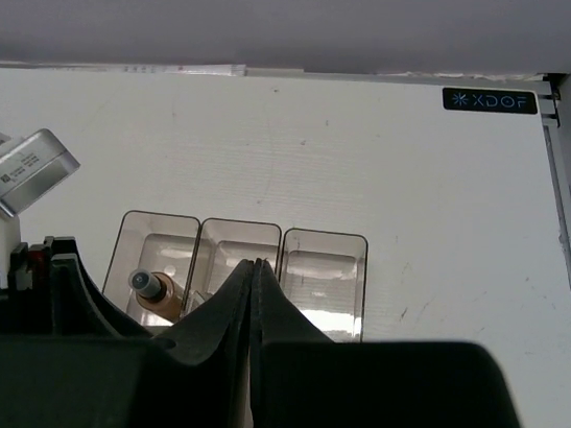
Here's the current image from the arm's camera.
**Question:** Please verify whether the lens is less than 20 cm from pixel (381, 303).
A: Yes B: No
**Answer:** B

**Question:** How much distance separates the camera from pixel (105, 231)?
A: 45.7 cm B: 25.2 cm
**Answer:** A

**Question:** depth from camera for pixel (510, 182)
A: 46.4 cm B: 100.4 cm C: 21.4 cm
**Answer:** A

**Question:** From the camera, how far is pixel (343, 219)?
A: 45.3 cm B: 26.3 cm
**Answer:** A

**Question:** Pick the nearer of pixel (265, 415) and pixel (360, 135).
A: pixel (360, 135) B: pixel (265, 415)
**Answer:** B

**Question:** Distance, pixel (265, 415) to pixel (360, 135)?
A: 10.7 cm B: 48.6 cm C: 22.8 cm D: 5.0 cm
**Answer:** B

